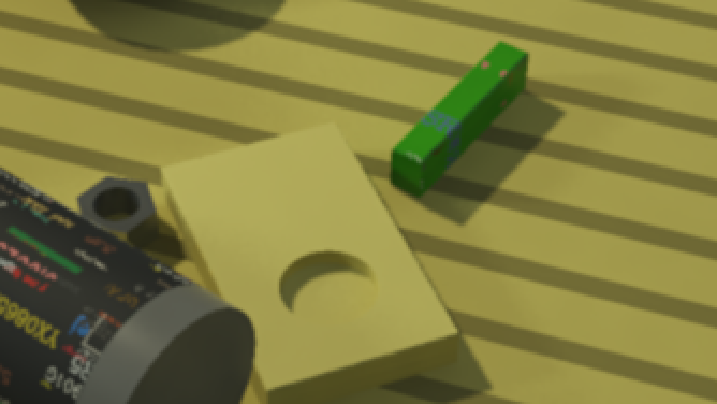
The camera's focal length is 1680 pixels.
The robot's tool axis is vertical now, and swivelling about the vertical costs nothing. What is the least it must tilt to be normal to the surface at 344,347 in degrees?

0

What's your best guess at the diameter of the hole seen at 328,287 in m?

0.03

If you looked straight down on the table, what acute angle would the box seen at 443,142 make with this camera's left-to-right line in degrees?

55

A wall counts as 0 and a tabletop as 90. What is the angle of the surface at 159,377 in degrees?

0

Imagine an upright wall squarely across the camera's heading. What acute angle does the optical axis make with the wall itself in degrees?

45

